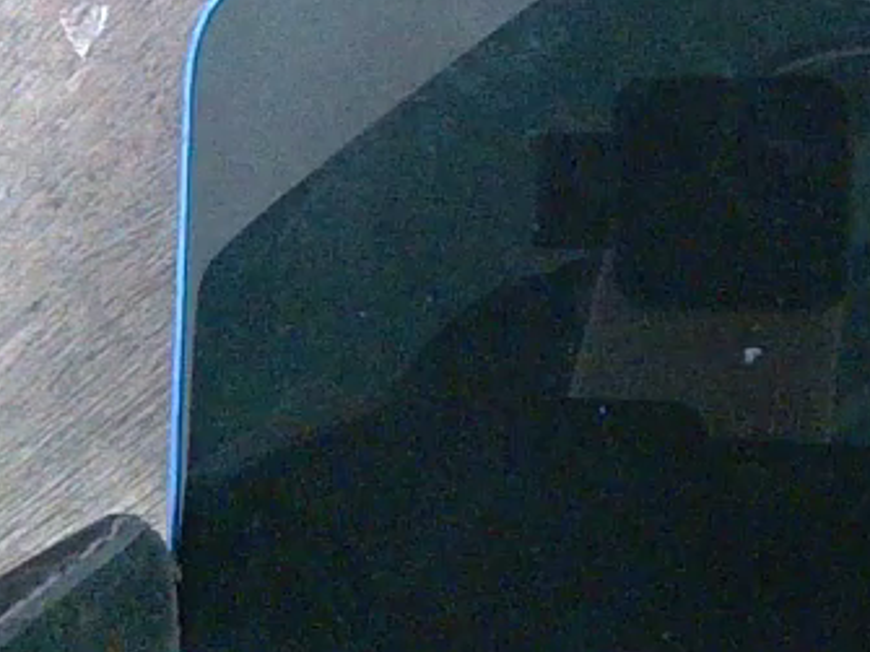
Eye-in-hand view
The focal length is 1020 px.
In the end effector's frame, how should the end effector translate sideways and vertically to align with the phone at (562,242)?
Left by 0.3cm, up by 2.9cm
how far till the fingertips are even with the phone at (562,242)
1.4cm
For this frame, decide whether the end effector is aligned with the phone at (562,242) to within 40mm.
Yes
